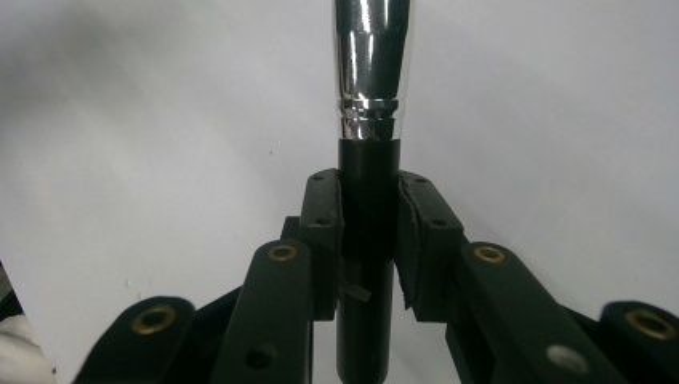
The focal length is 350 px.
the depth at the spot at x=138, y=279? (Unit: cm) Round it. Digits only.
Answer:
18
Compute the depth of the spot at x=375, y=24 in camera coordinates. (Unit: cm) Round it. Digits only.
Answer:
7
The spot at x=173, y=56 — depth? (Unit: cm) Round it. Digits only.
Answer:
24
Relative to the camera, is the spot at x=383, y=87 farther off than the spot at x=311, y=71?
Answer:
Nope
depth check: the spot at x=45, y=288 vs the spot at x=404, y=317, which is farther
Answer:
spot at x=45, y=288
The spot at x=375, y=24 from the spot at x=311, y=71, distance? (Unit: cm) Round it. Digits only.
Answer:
15
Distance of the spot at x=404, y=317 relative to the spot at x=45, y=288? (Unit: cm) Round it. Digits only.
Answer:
20
